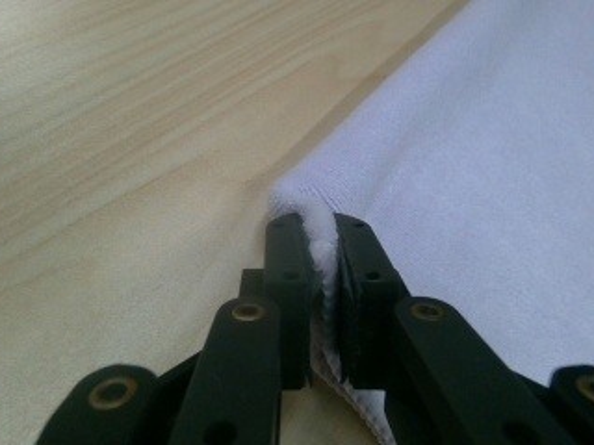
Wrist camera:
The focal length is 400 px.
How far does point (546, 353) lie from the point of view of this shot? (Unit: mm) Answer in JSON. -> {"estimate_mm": 123}
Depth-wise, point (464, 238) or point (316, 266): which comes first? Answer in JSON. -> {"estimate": "point (316, 266)"}
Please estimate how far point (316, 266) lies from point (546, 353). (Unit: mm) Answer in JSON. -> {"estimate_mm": 82}
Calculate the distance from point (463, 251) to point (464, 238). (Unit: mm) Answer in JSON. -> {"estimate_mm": 6}
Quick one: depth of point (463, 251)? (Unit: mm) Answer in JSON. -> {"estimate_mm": 134}
